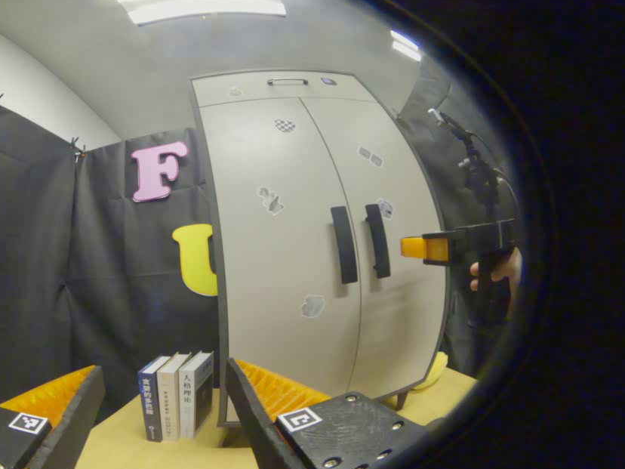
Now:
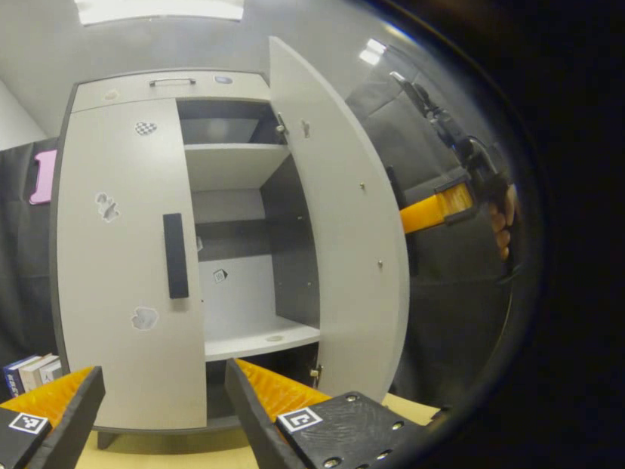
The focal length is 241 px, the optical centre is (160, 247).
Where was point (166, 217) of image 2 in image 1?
[333, 210]
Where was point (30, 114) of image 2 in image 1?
[102, 117]
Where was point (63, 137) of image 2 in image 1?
[199, 132]
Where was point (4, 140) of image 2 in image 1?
[87, 140]
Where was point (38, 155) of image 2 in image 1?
[134, 154]
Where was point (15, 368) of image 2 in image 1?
[151, 371]
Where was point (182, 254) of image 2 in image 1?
[350, 244]
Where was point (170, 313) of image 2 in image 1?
[336, 299]
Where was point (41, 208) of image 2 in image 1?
[147, 206]
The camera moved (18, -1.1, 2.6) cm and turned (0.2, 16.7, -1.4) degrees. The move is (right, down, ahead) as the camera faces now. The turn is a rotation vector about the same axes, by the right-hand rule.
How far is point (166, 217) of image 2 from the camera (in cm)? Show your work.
Match in image 1: (333, 210)
Lens distortion: too large to triangulate
Estimated depth ≈ 38.0 cm
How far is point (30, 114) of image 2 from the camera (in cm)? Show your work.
Match in image 1: (102, 117)
Lens distortion: too large to triangulate
Estimated depth ≈ 194.5 cm
